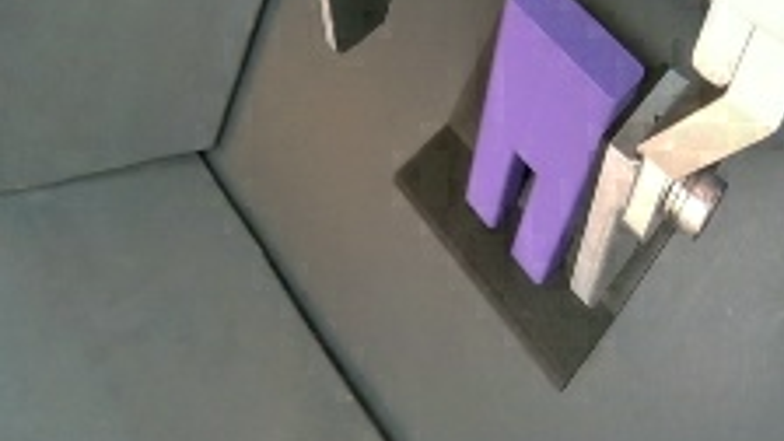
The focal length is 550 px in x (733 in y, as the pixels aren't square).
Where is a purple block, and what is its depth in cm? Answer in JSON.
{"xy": [558, 82], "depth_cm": 20.2}
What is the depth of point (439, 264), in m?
0.33
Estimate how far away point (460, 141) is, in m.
0.30
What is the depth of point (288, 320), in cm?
37.9
